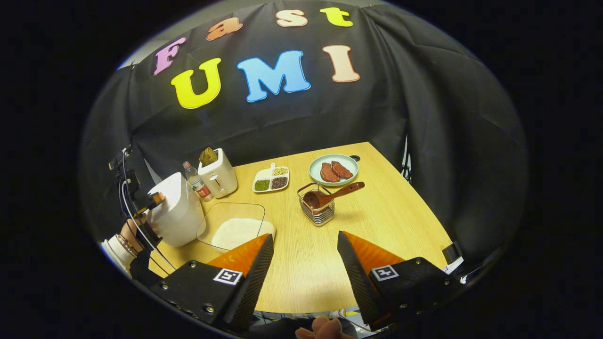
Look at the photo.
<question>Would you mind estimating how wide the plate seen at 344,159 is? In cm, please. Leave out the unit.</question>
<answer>20.4</answer>
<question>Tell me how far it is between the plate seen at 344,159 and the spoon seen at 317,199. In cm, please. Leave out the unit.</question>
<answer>31.5</answer>
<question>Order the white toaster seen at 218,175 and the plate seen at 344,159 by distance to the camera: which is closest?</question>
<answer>white toaster</answer>
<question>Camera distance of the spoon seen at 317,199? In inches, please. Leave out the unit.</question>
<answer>16.0</answer>
